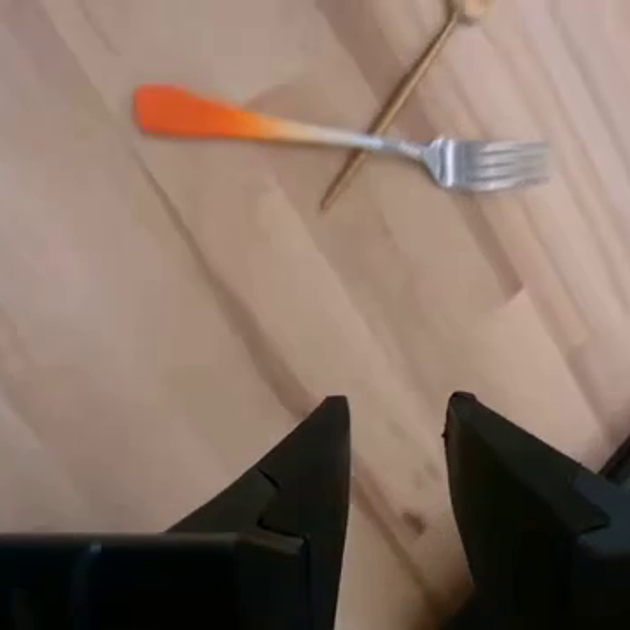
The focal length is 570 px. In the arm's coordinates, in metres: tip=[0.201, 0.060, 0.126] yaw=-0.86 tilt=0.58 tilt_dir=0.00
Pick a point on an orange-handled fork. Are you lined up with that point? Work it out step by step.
Orange-handled fork: pixel (471, 165)
Spot straight below the gripper: (239, 383)
Gap right in the picture: about 0.123 m
Gap up in the picture: about 0.113 m
Picture right, in the arm's axes = (cos(yaw), sin(yaw)) = (cos(-0.86), sin(-0.86)) = (0.652, -0.758)
Picture up, in the arm's axes = (-sin(yaw), cos(yaw)) = (0.758, 0.652)
Move = gap right * picture right + gap up * picture up = 0.123 * (0.652, -0.758) + 0.113 * (0.758, 0.652) = (0.166, -0.020) m
Target = tip + move = (0.201, 0.060) + (0.166, -0.020) = (0.367, 0.040) m
Length of the move = sqrt(0.166^2 + (-0.020)^2) = 0.167 m
Lined up (within 0.02 m)? 0.167 >= 0.02, so no
